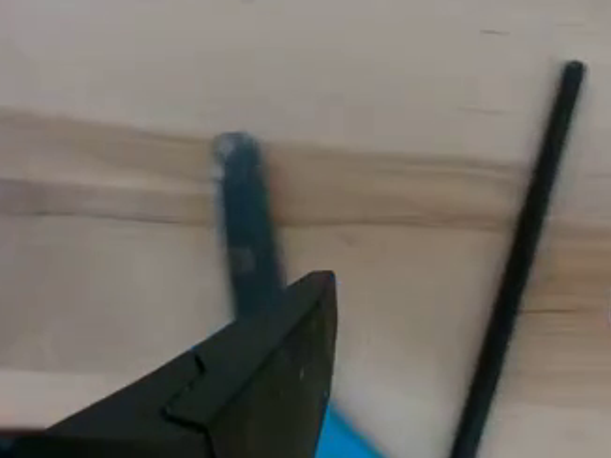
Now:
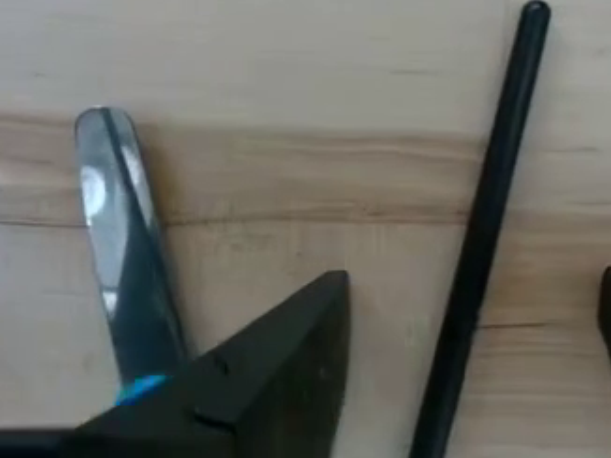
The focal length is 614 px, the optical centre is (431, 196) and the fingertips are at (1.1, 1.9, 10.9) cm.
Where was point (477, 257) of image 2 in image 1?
[520, 258]
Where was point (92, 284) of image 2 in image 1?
[214, 271]
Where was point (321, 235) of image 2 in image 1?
[398, 237]
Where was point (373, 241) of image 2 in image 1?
[439, 242]
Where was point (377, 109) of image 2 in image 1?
[448, 141]
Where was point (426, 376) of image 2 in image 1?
[478, 352]
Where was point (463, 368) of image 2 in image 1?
[506, 346]
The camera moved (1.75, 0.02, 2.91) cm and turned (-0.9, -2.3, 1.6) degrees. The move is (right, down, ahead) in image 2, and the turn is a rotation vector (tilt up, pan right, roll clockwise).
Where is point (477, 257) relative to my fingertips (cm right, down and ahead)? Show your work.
Match in image 1: (520, 258)
Lens distortion: small
Corrected for the turn = (520, 258) rotated by (0.9, 2.3, -1.6) degrees = (547, 246)
Shift in x = 547 - 477 = 70 px
Pixels from centre = 547 - 431 = 116 px
Depth = (focal length * move right - pixels from centre * move ahead) / shift = (614 * 1.75 - 116 * 2.91) / 70 = (1074.5 - 337.56) / 70 = 736.94 / 70 = 10.5 cm
Right of the camera = (x - centre x) * depth / focal length = (477 - 431) * 10.5 / 614 = 0.8 cm
Down from the camera = (y - centre y) * depth / focal length = (257 - 196) * 10.5 / 614 = 1.0 cm
From the fingertips = (right, down, depth) - fingertips = (0.8, 1.0, 10.5) - (1.1, 1.9, 10.9) = (-0.3, -0.9, -0.4) cm
Between the fingers? yes
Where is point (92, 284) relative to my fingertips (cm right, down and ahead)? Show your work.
Match in image 1: (214, 271)
Lens distortion: small
Corrected for the turn = (214, 271) rotated by (0.9, 2.3, -1.6) degrees = (244, 266)
Shift in x = 244 - 92 = 152 px
Pixels from centre = 244 - 431 = -187 px
Depth = (focal length * move right - pixels from centre * move ahead) / shift = (614 * 1.75 - (-187) * 2.91) / 152 = (1074.5 - (-544.17)) / 152 = 1618.67 / 152 = 10.6 cm
Right of the camera = (x - centre x) * depth / focal length = (92 - 431) * 10.6 / 614 = -5.9 cm
Down from the camera = (y - centre y) * depth / focal length = (284 - 196) * 10.6 / 614 = 1.5 cm
From the fingertips = (right, down, depth) - fingertips = (-5.9, 1.5, 10.6) - (1.1, 1.9, 10.9) = (-7.0, -0.4, -0.3) cm
Between the fingers? no
